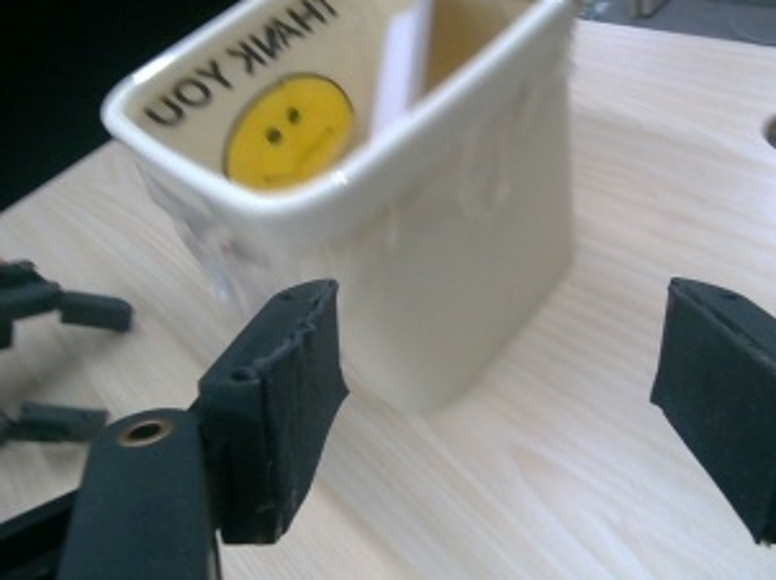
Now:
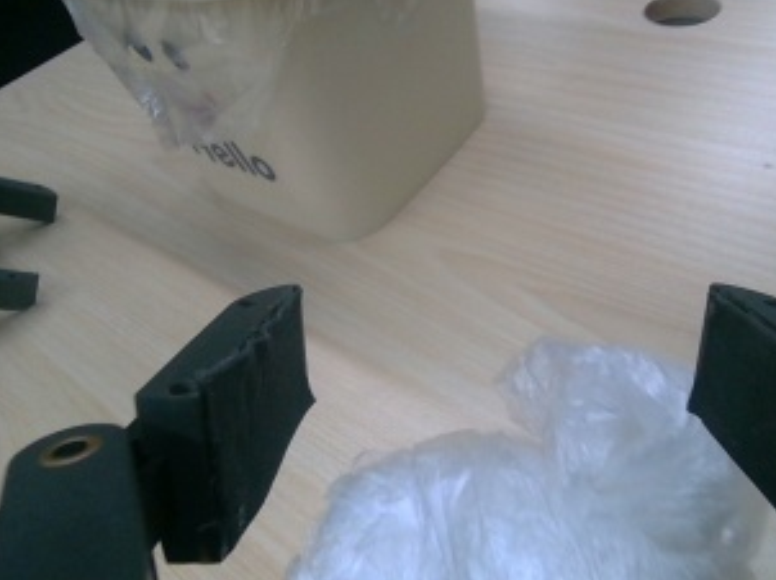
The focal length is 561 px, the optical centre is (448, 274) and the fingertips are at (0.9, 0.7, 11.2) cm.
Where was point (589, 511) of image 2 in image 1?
out of view
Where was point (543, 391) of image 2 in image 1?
out of view
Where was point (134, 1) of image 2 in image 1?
[201, 216]
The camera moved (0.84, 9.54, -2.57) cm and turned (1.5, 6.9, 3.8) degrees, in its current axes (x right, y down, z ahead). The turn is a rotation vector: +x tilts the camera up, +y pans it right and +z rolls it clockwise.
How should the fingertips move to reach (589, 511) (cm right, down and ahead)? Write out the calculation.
Same point in image 1: out of view, so can't triangulate
Depth by eye ≈ 13.0 cm
Right of the camera = (x - centre x) · depth / focal length = (589 - 448) · 13.0 / 561 = 3.3 cm
Down from the camera = (y - centre y) · depth / focal length = (511 - 274) · 13.0 / 561 = 5.5 cm
From the fingertips = (right, down, depth) - fingertips = (3.3, 5.5, 13.0) - (0.9, 0.7, 11.2) = (2.4, 4.8, 1.8) cm
Is that point where the fingertips would close? no
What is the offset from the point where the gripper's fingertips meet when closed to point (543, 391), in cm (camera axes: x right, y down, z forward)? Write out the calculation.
Same point in image 1: out of view, so can't triangulate
Depth by eye ≈ 15.5 cm
Right of the camera = (x - centre x) · depth / focal length = (543 - 448) · 15.5 / 561 = 2.6 cm
Down from the camera = (y - centre y) · depth / focal length = (391 - 274) · 15.5 / 561 = 3.2 cm
From the fingertips = (right, down, depth) - fingertips = (2.6, 3.2, 15.5) - (0.9, 0.7, 11.2) = (1.7, 2.5, 4.3) cm
Is that point where the fingertips would close? no
